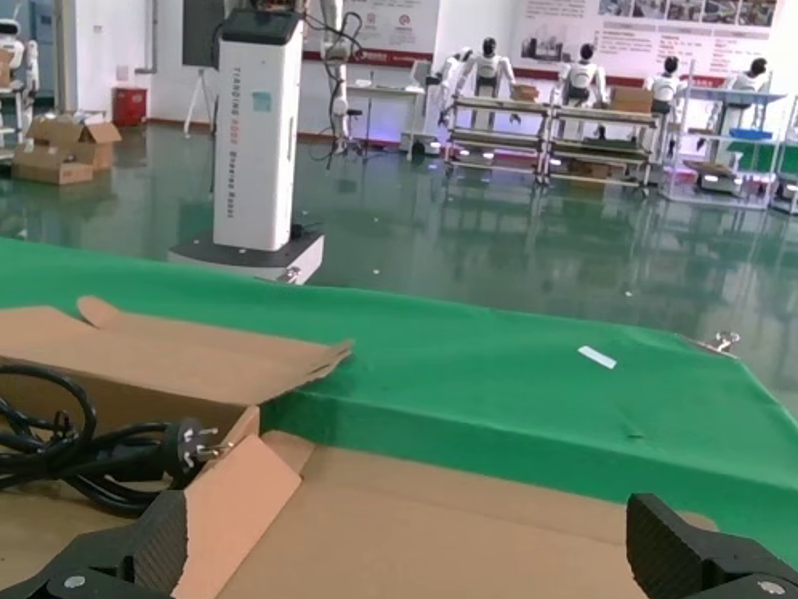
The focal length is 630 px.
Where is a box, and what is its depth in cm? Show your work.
Location: (628, 100)
Edges: (613, 97), (651, 102)
Span in pixels = √((651 − 613)² + (102 − 97)²) = 38 px
Physical span ≈ 33.8 cm
Depth = focal length × physical span ÷ span in pixels = 630 × 33.8 ÷ 38 = 560.4 cm
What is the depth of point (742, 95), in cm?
565.2
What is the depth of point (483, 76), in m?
6.007
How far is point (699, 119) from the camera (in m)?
5.888
